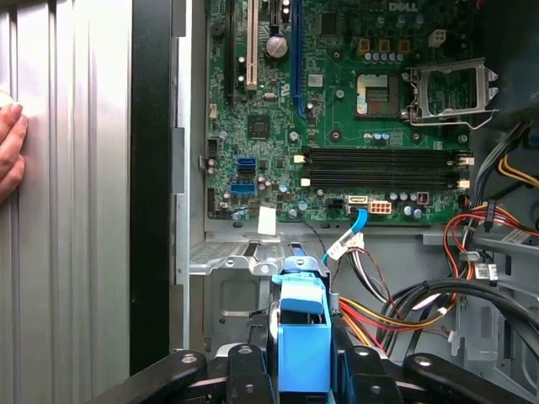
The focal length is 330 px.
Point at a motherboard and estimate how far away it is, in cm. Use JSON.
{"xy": [335, 100], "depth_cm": 31.0}
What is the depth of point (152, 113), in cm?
15.5
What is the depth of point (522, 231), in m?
0.27
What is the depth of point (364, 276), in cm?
29.4
